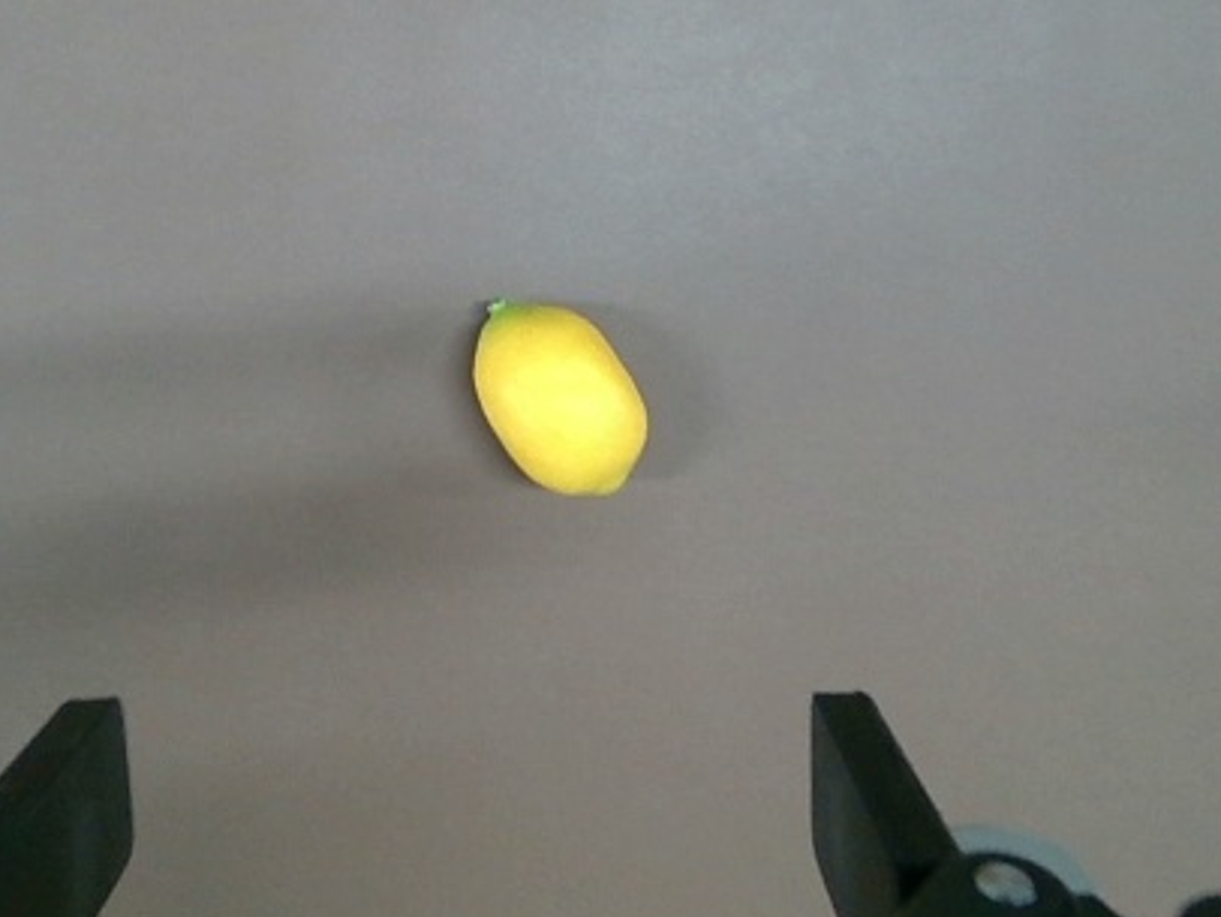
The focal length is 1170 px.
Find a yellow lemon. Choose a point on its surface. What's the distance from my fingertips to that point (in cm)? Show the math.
Where the fingertips would meet: pixel (472, 711), depth ≈ 16.4 cm
Yellow lemon: pixel (557, 395), depth ≈ 47.8 cm
Forward = object depth - fingertip depth = 47.8 - 16.4 = 31.4 cm
Right of the fingertips ≈ 1.4 cm
Down from the fingertips ≈ -1.6 cm
Distance = sqrt(forward^2 + right^2 + down^2) = sqrt(31.4^2 + 1.4^2 + (-1.6)^2) = 31.5 cm
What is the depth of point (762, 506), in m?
0.529
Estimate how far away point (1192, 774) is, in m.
0.544
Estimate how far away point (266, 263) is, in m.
0.514
